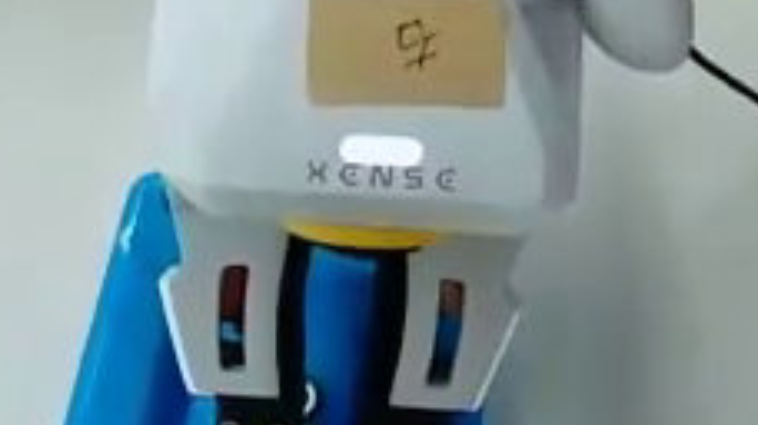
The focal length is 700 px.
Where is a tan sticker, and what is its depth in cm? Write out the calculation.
Position in the image: (387, 44)
Edge pixels: (311, 45), (504, 49)
Span in pixels = √((504 − 311)² + (49 − 45)²) = 193 px
Actual span ≈ 2.5 cm
Depth = focal length × actual span ÷ span in pixels = 700 × 2.5 ÷ 193 = 9.1 cm
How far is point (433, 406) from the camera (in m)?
0.163
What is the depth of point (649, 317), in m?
0.256
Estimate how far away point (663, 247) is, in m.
0.278
